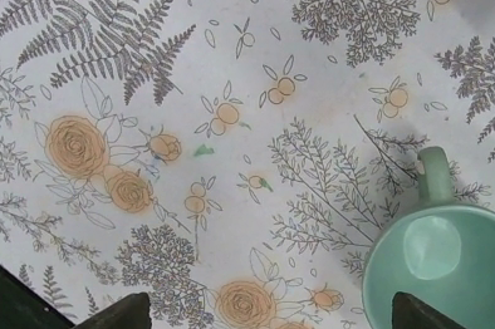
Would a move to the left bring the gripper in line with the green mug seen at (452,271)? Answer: no
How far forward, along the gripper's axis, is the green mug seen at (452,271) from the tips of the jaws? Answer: 9.7 cm
